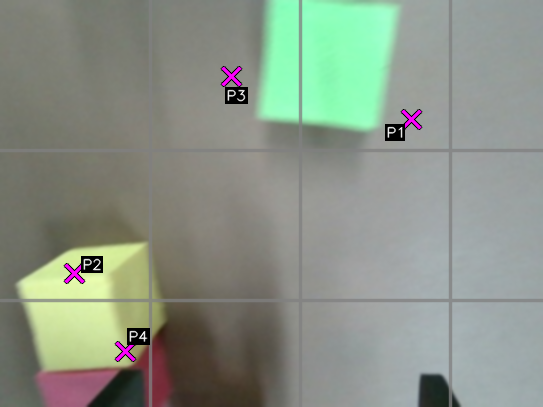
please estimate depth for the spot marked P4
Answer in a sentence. Relative to the camera, the spot marked P4 sits at a depth of 29 cm.
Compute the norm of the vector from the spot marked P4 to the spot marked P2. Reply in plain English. Straight-line distance, the spot marked P4 to the spot marked P2: 6 cm.
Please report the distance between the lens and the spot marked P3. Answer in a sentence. The z-distance from the camera to the spot marked P3 is 30 cm.
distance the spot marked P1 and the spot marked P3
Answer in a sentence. The spot marked P3 lies at a distance from the spot marked P1 of about 11 cm.
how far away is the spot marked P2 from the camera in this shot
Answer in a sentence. The depth of the spot marked P2 is 29 cm.
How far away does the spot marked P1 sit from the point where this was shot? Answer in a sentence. Relative to the camera, the spot marked P1 sits at a depth of 29 cm.
